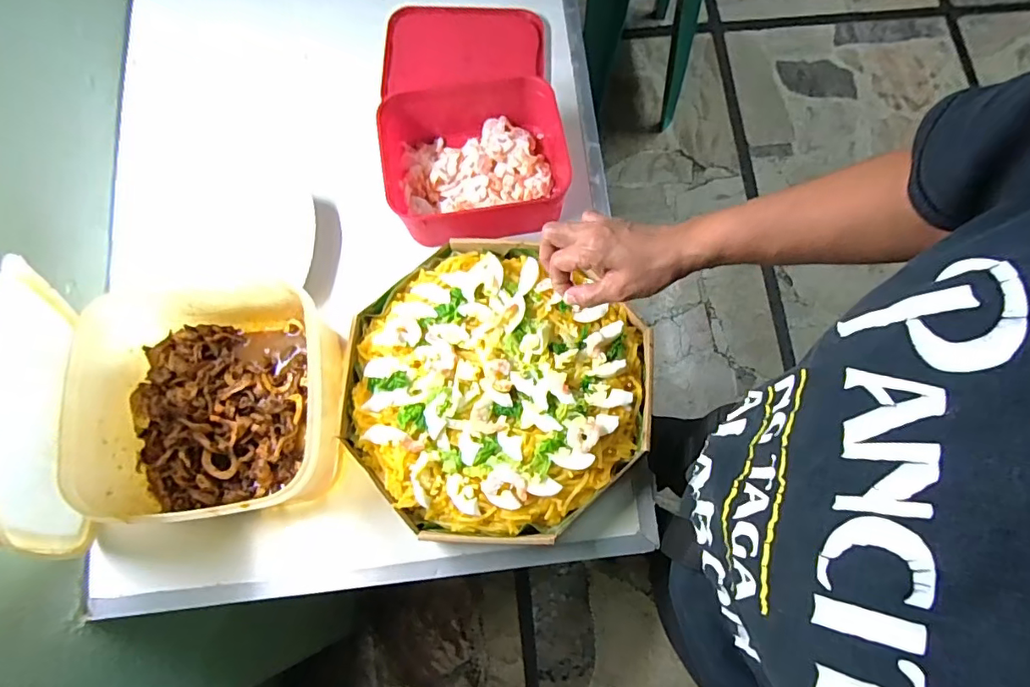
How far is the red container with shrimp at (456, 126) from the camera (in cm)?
58.8
